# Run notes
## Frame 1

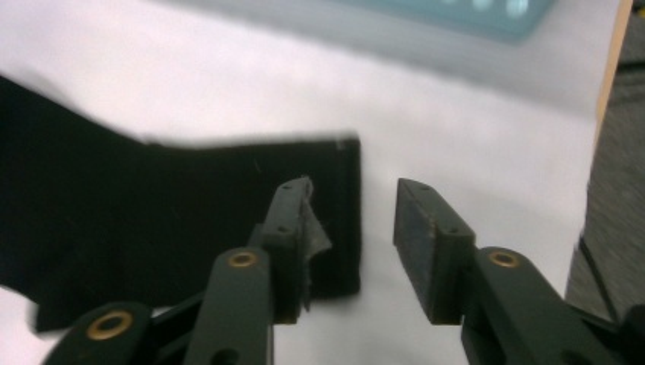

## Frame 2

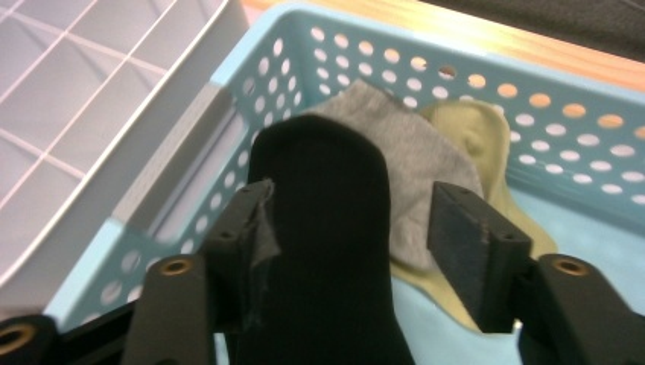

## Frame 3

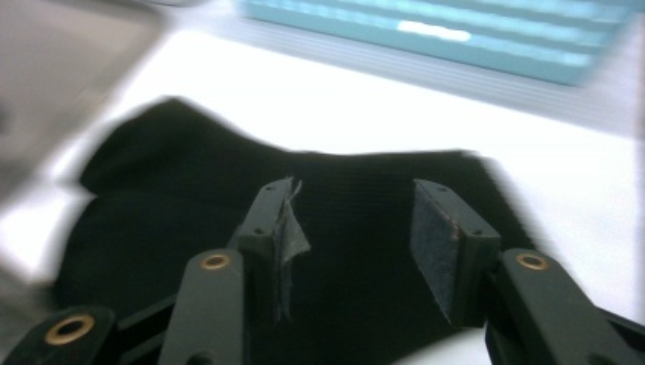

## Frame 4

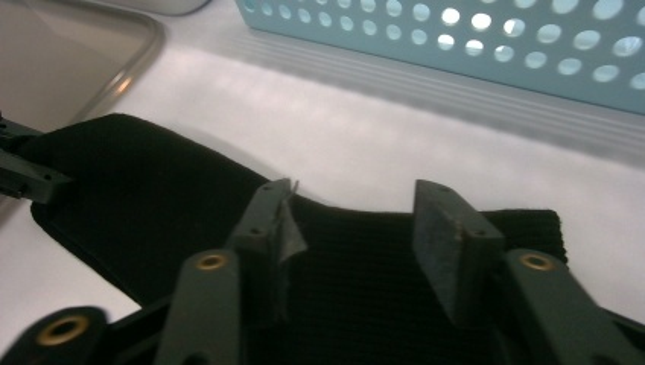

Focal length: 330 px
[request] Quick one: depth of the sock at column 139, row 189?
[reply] Roughly 6.8 inches.
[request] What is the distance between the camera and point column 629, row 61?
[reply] Roughly 5.7 inches.
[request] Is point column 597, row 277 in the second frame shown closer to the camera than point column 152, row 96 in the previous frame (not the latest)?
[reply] Yes.
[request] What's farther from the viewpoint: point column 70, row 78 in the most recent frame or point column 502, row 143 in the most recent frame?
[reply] Point column 70, row 78 in the most recent frame.
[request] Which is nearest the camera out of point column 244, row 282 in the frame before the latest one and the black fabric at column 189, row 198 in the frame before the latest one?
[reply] Point column 244, row 282 in the frame before the latest one.
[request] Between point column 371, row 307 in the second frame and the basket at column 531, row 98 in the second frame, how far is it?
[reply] Roughly 5.1 inches.
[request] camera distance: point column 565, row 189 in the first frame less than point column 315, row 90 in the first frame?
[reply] Yes.
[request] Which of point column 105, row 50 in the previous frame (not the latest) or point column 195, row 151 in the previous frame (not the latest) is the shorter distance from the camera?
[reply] Point column 195, row 151 in the previous frame (not the latest).
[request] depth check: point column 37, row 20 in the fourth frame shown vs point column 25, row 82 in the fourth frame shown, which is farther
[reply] Point column 37, row 20 in the fourth frame shown.
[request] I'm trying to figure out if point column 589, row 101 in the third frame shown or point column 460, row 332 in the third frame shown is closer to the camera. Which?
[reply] Point column 460, row 332 in the third frame shown.
